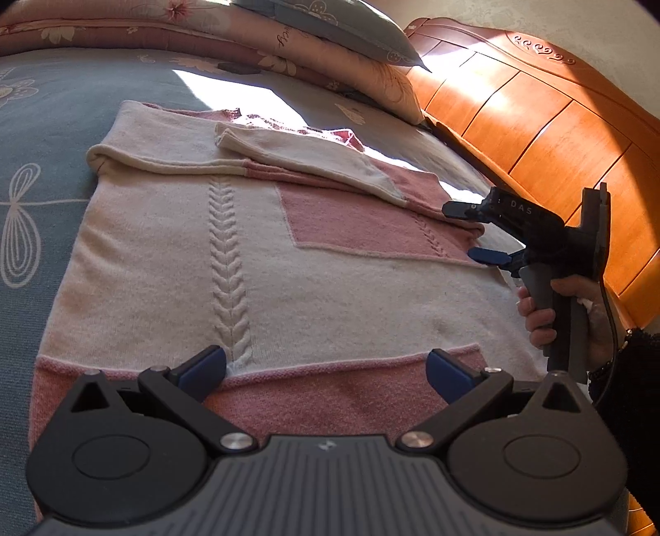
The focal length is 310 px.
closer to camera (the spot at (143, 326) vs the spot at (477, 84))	spot at (143, 326)
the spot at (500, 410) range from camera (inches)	3.1
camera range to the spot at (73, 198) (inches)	6.5
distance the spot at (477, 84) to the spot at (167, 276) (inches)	50.5
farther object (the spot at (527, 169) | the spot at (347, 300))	spot at (527, 169)
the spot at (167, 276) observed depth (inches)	6.3
